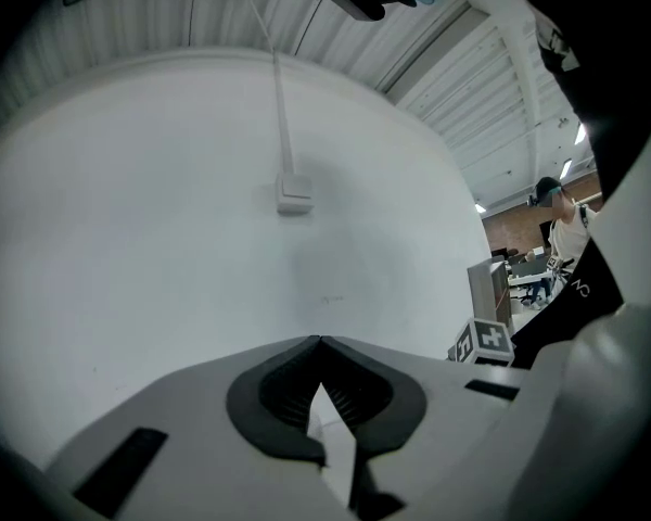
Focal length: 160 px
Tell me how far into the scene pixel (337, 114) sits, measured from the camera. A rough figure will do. 22in
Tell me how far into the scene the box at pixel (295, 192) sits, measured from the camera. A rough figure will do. 13in
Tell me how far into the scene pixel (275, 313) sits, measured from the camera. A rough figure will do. 12in
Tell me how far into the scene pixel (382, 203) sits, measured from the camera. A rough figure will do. 21in
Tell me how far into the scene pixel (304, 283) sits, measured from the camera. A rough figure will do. 14in
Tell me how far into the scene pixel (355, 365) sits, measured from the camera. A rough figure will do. 3in
